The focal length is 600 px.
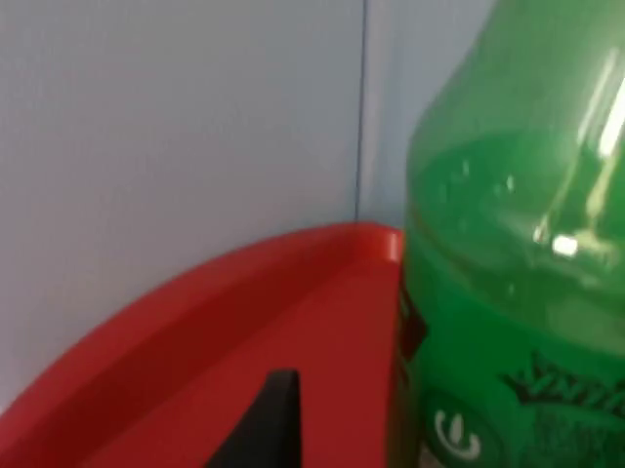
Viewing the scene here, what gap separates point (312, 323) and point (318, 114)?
99 millimetres

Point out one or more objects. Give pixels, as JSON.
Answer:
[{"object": "bottle", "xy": [508, 321]}]

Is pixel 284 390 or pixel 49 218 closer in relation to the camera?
pixel 284 390

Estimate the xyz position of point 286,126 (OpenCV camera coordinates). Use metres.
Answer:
(-0.014, -0.055, 0.276)

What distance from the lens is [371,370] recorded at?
0.849 ft

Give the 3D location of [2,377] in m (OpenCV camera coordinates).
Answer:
(-0.124, 0.053, 0.239)

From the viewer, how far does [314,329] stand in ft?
0.915

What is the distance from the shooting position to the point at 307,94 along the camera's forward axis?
27.4cm

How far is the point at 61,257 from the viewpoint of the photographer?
0.232 meters

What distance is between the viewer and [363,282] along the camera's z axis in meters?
0.305

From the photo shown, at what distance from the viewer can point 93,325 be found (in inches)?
10.17

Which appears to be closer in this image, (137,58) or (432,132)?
(137,58)

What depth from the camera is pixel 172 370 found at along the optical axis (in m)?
0.250

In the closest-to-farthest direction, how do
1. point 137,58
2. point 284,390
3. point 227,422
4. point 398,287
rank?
point 284,390 → point 137,58 → point 227,422 → point 398,287

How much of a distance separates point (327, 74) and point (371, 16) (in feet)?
0.110

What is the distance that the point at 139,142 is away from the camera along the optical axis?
230 millimetres

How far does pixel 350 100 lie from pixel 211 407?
15.8 centimetres

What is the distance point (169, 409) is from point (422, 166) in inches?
8.11
